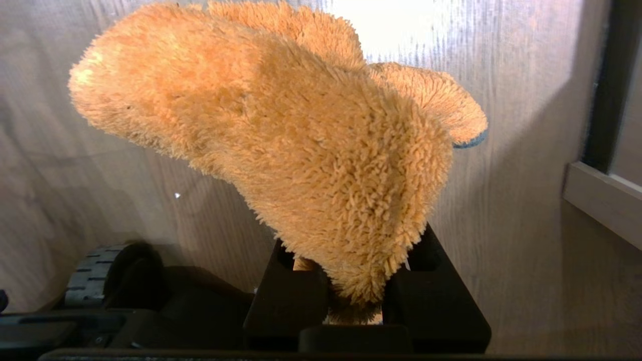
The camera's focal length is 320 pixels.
Measured from the camera, the surface at (508, 118) is 0.45 m away.
The surface at (145, 211) sits 0.51 m from the camera.
Depth-wise, of the surface at (515, 341) and the surface at (560, 95), the nearer is the surface at (560, 95).
Along the camera's viewing axis, the surface at (586, 219) is 0.51 m out.
The camera is separated from the surface at (618, 285) by 0.56 m.
